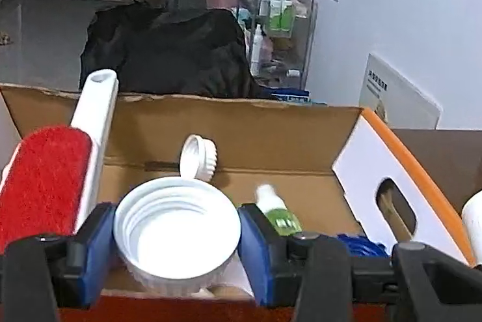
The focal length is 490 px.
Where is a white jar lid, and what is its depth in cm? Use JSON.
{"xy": [177, 235], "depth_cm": 13.3}
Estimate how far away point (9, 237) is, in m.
0.22
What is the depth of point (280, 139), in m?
0.42
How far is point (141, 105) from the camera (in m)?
0.41
